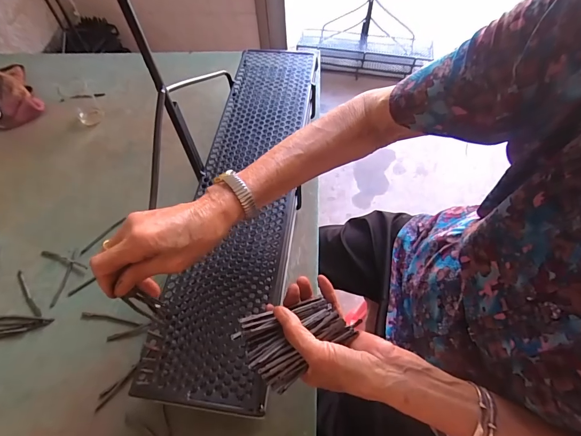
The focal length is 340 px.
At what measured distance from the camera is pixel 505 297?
30.7cm

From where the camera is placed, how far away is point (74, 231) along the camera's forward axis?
58.8 centimetres

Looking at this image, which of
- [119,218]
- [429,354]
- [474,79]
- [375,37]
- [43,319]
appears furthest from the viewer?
[375,37]

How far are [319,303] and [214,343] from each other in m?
0.131

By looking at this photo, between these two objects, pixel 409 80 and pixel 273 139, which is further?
pixel 273 139

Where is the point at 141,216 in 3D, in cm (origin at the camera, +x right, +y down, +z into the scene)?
(-14.0, -0.1, 31.7)

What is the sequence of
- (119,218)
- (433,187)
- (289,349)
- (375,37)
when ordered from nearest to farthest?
(289,349)
(119,218)
(433,187)
(375,37)

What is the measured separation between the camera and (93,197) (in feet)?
2.040

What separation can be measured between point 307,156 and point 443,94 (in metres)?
0.152

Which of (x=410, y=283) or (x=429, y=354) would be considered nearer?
(x=429, y=354)

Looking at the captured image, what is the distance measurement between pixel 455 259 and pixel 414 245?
0.416ft

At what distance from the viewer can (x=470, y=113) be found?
0.313 metres

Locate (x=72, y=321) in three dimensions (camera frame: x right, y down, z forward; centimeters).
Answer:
(-32.2, 15.3, 50.1)

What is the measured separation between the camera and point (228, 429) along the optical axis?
16.57 inches

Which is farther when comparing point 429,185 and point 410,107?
point 429,185

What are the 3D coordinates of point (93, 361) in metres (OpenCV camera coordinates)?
(-0.272, 0.199, 0.469)

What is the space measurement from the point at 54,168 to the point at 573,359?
822 millimetres

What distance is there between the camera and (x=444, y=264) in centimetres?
43.7

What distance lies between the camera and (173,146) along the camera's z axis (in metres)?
0.617

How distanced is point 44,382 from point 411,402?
1.548ft

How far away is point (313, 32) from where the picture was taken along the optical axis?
1865mm

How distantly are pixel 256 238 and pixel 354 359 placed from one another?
0.700 feet

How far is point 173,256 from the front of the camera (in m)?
0.326
